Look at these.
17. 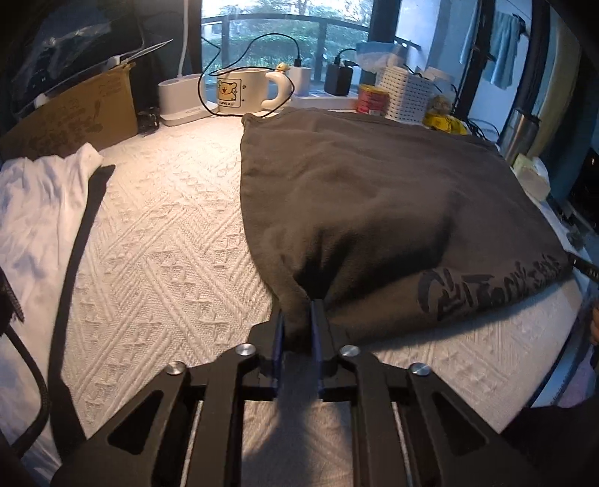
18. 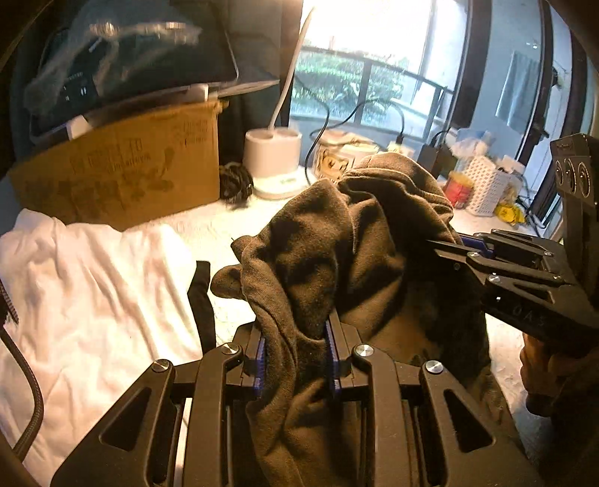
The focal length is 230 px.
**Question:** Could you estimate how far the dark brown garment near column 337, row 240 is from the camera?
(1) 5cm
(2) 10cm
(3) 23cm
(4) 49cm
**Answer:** 2

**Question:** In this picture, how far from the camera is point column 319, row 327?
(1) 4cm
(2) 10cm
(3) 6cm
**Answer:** 2

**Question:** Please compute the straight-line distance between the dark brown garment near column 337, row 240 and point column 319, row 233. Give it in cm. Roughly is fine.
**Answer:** 1cm.

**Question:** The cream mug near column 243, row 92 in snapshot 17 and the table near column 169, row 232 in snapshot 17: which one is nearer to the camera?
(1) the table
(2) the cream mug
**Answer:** 1

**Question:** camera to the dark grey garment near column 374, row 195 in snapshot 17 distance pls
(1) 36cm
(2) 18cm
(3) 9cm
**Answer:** 2

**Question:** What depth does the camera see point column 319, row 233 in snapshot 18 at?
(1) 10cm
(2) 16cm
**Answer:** 1

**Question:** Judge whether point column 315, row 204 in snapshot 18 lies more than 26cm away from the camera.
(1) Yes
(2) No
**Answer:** 2

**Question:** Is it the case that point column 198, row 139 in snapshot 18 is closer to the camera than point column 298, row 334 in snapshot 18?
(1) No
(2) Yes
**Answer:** 1

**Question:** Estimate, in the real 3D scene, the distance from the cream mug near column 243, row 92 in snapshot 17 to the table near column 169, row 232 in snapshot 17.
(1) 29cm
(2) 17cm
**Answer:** 1

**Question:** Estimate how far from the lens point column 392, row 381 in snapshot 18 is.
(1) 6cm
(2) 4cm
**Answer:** 1

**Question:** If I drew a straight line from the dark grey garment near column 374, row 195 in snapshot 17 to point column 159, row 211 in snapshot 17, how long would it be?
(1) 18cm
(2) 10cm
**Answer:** 1

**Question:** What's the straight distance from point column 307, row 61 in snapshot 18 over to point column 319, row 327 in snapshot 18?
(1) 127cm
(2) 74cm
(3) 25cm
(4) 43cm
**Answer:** 4

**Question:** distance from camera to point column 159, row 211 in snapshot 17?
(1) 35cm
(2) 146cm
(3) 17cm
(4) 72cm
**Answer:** 3

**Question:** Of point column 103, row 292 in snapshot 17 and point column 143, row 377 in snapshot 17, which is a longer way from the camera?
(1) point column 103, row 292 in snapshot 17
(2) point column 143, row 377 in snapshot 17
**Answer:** 1

